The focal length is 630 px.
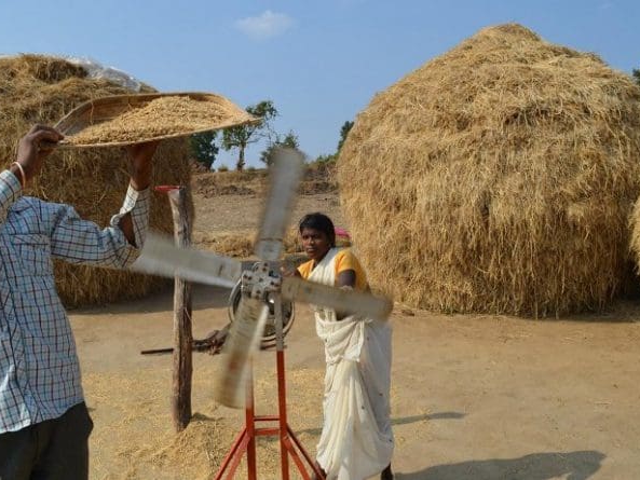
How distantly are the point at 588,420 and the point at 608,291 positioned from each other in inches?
139

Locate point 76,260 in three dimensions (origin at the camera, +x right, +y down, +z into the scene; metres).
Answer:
(-0.79, 0.07, 2.02)

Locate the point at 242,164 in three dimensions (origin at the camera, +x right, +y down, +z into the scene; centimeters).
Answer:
(-319, -310, 2586)

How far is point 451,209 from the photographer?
7231mm

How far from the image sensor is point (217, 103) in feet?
10.0

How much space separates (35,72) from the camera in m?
8.40

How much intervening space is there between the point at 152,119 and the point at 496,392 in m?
3.71

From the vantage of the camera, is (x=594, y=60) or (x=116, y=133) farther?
(x=594, y=60)

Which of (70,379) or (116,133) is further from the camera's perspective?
(116,133)

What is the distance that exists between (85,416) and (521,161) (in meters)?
6.15

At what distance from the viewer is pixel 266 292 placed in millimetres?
2251

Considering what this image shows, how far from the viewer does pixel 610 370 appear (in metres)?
5.65

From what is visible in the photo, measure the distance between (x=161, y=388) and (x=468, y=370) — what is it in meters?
2.73

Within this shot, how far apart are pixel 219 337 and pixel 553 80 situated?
5.01 meters

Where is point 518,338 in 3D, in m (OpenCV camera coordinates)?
(2.09, 1.04, 6.73)

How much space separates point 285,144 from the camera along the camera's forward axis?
238cm

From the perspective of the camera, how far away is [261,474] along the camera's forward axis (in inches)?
149

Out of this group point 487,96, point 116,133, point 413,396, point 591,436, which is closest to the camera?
point 116,133

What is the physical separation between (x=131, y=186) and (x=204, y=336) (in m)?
5.15

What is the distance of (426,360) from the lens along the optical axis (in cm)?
604

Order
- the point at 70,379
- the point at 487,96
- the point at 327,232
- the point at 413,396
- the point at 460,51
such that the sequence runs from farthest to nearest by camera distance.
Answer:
1. the point at 460,51
2. the point at 487,96
3. the point at 413,396
4. the point at 327,232
5. the point at 70,379

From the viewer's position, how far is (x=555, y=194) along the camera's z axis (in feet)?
22.9

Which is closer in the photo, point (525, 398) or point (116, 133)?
point (116, 133)
